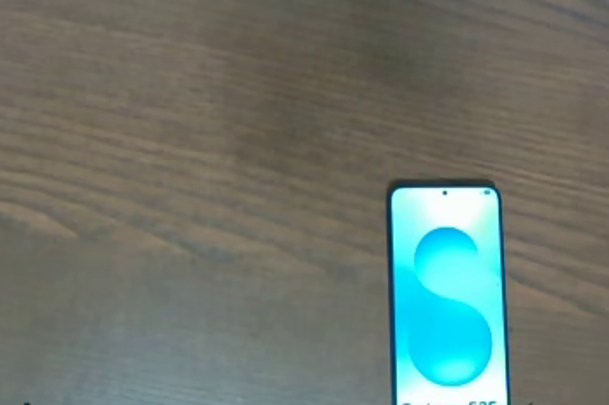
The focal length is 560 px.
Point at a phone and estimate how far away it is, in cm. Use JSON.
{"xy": [449, 312], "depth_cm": 36.0}
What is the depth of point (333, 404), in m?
0.359
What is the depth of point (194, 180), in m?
0.366
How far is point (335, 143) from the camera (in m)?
0.375
